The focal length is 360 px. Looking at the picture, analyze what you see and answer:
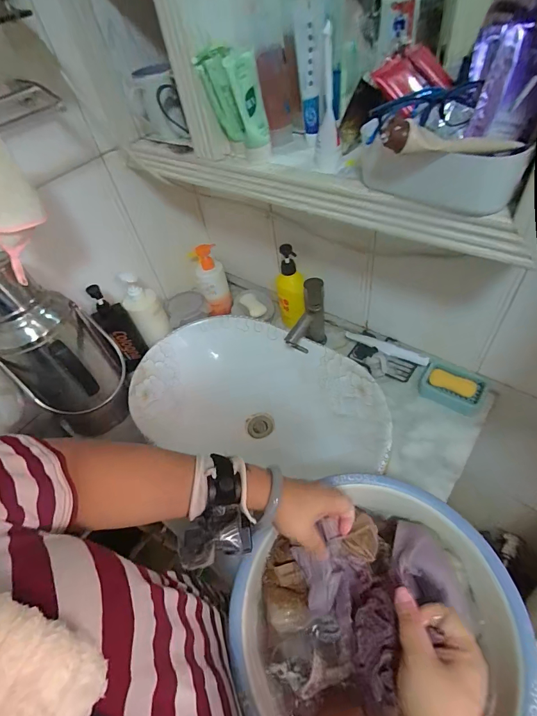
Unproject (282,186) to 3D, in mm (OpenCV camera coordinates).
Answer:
(22, -259, 548)

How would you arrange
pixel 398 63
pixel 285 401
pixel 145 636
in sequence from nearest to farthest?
pixel 145 636
pixel 398 63
pixel 285 401

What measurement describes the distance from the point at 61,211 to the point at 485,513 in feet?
4.157

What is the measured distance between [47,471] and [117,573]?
0.103 m

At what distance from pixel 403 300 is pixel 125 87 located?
660 millimetres

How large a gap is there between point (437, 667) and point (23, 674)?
31.7 centimetres

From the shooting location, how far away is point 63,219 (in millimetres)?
683

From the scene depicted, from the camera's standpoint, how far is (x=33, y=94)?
563 millimetres

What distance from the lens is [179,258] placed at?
2.728ft

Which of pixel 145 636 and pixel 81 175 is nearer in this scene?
pixel 145 636

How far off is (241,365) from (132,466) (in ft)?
1.832

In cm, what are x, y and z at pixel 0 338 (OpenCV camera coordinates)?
(-46.9, -3.5, 64.3)

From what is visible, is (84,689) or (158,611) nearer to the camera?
(84,689)

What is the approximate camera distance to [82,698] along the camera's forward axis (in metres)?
0.197

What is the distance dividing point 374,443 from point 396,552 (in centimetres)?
22.0

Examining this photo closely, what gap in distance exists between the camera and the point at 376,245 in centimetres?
68.5

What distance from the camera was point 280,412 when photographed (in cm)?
87.8

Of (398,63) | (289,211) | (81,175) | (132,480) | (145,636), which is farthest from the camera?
(289,211)

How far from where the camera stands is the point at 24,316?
64.2 centimetres

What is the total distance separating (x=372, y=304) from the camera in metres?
0.825

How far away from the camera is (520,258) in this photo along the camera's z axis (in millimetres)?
403

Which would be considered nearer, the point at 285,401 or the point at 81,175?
the point at 81,175

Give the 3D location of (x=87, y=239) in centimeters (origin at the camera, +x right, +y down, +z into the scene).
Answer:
(-35.4, -23.2, 71.7)
